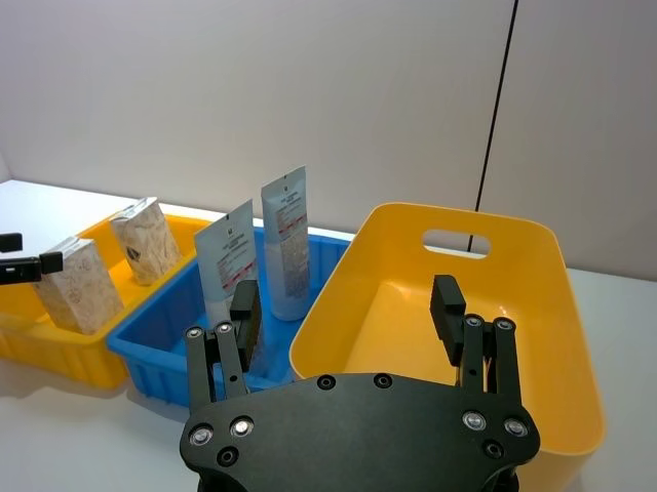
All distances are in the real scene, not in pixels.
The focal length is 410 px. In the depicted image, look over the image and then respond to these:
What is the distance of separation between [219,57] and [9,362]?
0.459 metres

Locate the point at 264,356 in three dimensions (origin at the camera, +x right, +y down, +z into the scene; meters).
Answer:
(-0.065, 0.112, 0.400)

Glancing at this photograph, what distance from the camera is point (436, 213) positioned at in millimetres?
422

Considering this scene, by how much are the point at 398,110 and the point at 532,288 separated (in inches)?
11.34

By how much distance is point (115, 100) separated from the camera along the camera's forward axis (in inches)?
26.36

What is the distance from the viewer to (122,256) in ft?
1.812

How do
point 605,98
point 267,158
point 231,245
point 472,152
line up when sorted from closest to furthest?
point 231,245 → point 605,98 → point 472,152 → point 267,158

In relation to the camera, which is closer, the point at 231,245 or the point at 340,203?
the point at 231,245

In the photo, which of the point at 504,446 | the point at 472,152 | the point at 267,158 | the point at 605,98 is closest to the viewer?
the point at 504,446

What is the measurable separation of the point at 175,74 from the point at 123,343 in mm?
446

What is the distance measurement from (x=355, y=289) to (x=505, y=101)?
30.6 cm

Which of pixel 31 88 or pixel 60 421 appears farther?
pixel 31 88

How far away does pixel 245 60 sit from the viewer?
22.48 inches

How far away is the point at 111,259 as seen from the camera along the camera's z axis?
54.1cm

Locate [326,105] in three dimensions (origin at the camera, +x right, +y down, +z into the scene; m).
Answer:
(-0.005, -0.196, 0.567)

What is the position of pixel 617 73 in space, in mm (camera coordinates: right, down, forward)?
(320, -191, 445)

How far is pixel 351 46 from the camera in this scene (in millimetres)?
519

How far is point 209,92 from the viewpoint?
612 mm

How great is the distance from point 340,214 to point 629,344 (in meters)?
0.412

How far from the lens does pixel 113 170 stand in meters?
0.749

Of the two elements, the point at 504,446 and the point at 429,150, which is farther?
the point at 429,150

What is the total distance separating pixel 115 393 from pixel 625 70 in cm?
63.0

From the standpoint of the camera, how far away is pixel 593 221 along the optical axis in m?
0.536
